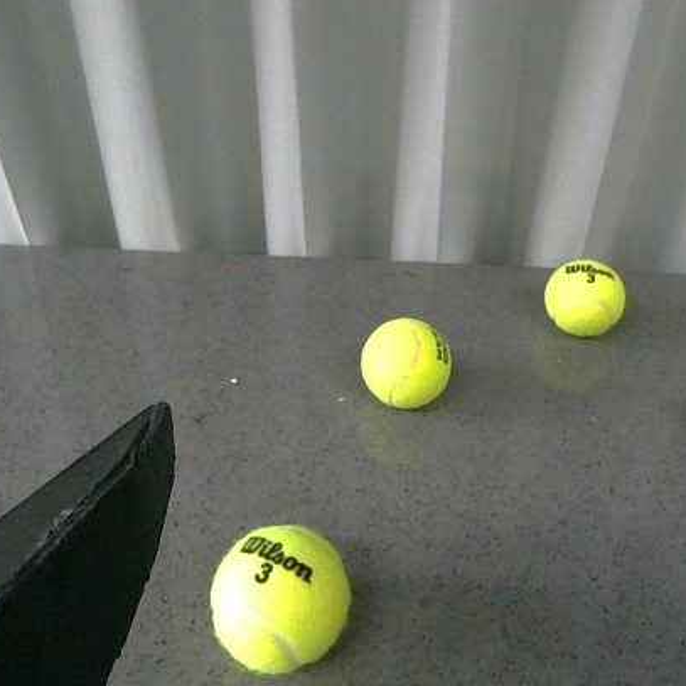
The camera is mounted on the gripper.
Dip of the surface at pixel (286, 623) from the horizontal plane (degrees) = 55
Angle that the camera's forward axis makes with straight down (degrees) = 54
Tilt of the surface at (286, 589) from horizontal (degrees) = 34
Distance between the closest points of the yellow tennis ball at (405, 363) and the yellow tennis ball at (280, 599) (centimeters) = 15.5
